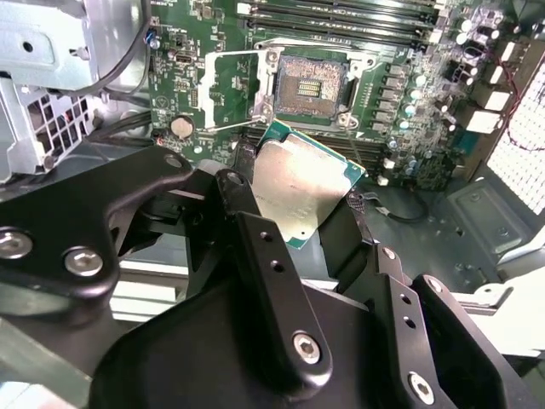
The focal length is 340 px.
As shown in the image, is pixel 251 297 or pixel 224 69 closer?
pixel 251 297

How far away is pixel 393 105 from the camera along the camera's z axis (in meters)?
0.30

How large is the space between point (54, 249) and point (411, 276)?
0.824ft

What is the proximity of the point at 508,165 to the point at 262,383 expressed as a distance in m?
0.29

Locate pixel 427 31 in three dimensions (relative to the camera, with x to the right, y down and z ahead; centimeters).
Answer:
(12.2, -13.4, 26.2)

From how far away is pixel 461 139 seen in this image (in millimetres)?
321

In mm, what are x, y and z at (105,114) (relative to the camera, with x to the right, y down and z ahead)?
(-167, -88, 336)

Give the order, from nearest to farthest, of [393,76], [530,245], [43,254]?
[43,254] → [530,245] → [393,76]

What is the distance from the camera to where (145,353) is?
0.06 m

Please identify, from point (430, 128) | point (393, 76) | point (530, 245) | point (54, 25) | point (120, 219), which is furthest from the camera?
point (430, 128)

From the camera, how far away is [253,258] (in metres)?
0.08

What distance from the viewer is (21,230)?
6.1 centimetres

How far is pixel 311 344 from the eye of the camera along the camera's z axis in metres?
0.06

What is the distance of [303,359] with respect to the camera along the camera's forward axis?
60 millimetres

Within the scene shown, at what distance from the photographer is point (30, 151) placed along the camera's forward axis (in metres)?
0.25

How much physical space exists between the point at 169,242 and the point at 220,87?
146 mm

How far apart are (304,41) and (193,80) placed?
4.00 inches

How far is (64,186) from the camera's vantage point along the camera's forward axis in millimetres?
76

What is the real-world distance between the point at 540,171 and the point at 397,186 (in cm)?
13.2

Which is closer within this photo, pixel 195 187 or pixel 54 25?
pixel 195 187

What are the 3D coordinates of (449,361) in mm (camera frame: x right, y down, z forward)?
(51, 45, 95)

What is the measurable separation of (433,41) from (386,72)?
42mm

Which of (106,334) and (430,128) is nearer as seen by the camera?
(106,334)
